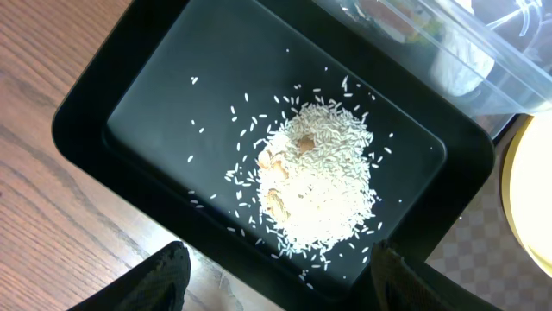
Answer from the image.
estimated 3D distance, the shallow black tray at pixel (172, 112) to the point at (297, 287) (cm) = 17.6
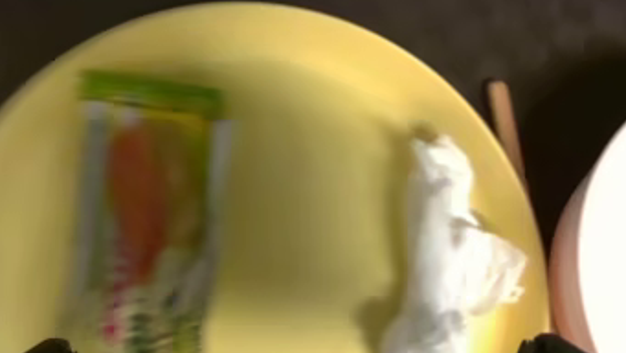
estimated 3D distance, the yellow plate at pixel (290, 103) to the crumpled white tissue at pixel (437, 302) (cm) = 8.3
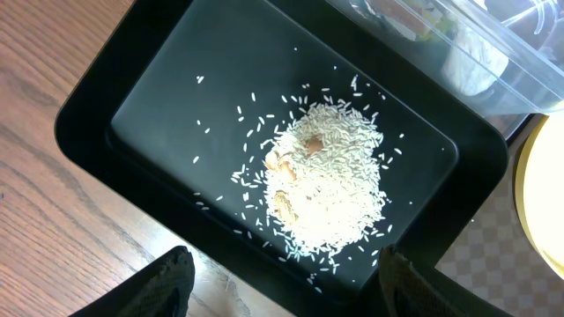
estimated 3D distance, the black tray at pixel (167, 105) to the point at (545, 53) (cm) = 30.2
